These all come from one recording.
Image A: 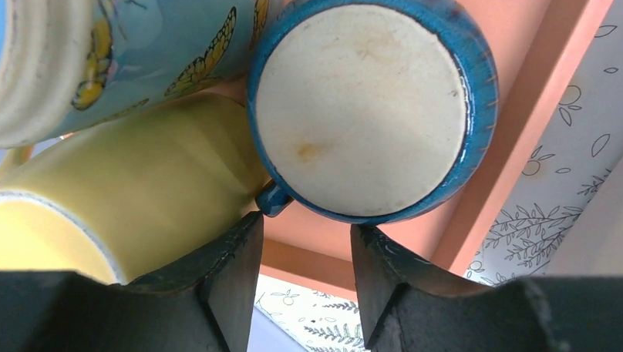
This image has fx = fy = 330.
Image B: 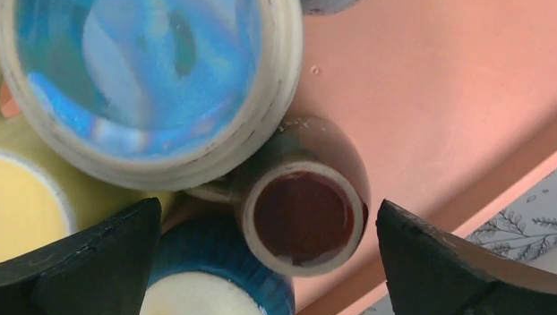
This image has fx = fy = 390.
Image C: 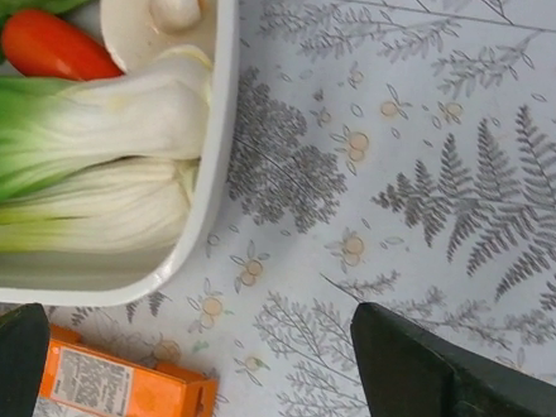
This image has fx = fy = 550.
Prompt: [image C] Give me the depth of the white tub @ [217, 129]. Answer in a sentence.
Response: The camera is 26.4 cm from the white tub @ [217, 129].

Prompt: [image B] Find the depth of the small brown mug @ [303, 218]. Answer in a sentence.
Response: The small brown mug @ [303, 218] sits about 13.3 cm away.

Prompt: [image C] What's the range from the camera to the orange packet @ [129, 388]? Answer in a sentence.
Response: The depth is 31.5 cm.

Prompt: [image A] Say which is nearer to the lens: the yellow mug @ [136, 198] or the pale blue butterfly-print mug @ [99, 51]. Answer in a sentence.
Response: That's the pale blue butterfly-print mug.

